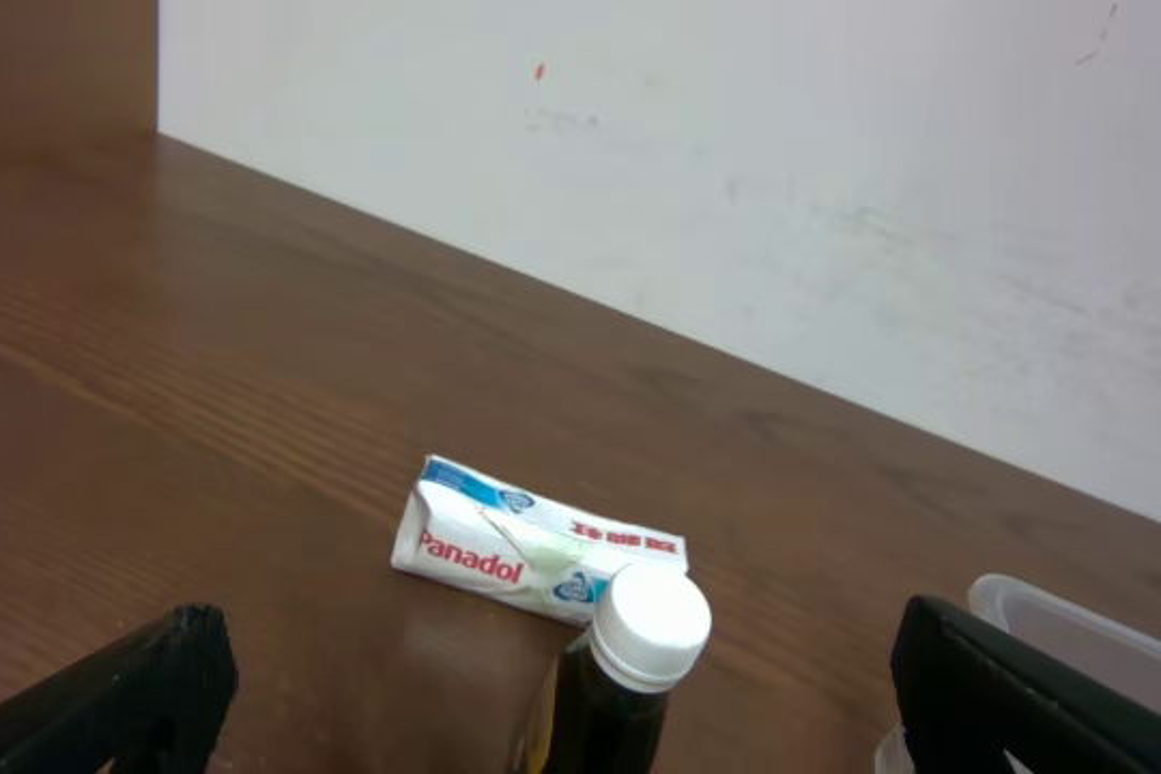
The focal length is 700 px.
Q: Please work out how wide the white cap at (650, 635) is. (Unit: cm) Answer in a sentence.
A: The real width of the white cap at (650, 635) is roughly 2.8 cm.
